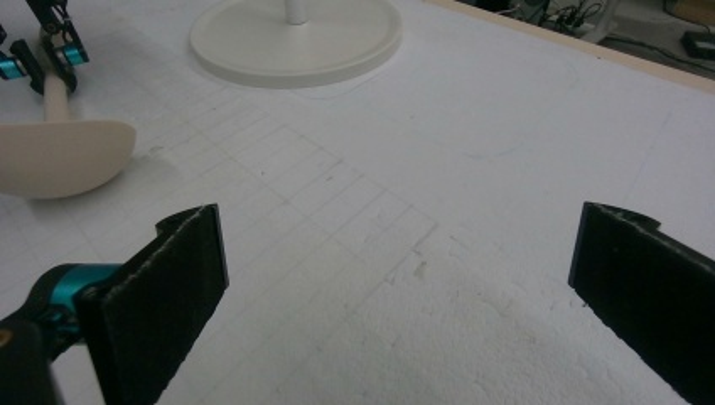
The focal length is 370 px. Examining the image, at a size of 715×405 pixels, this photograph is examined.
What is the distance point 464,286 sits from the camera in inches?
7.20

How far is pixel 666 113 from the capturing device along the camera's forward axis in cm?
27.6

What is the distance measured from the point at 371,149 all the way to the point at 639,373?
0.183m

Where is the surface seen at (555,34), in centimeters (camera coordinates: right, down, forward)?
(20.8, -17.6, 38.2)

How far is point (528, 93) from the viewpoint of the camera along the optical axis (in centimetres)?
29.5

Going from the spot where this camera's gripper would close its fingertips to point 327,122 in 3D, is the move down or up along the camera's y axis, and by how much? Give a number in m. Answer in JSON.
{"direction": "up", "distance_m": 0.066}

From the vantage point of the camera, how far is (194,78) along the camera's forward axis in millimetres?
315

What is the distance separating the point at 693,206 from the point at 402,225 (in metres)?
0.174

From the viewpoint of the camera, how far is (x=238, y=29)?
355mm

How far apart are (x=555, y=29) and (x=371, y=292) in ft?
6.636

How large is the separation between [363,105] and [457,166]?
93mm

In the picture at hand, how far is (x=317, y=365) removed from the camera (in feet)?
0.520

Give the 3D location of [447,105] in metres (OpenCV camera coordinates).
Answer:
(0.071, -0.075, 0.285)

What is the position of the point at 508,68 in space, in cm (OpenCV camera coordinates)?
(13.3, -11.8, 32.1)

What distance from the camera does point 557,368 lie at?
0.514 feet

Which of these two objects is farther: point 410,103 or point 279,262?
point 410,103

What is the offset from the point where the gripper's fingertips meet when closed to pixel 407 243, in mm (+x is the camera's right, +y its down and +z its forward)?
(18, 16, 87)

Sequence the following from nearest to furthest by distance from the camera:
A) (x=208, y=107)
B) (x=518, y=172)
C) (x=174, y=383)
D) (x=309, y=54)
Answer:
(x=174, y=383), (x=518, y=172), (x=208, y=107), (x=309, y=54)

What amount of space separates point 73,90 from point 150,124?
8.4cm

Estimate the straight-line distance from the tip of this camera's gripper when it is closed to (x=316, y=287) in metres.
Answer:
0.085

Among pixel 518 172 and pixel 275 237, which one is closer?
pixel 275 237

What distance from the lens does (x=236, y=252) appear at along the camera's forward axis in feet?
0.646

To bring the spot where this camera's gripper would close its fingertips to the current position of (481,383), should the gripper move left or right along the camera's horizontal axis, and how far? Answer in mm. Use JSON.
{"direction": "right", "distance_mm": 43}

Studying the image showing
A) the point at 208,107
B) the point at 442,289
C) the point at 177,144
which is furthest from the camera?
the point at 208,107

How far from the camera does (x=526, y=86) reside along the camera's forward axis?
30.2 centimetres

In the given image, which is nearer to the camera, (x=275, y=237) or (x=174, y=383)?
(x=174, y=383)

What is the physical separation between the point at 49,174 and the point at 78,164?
0.015 metres
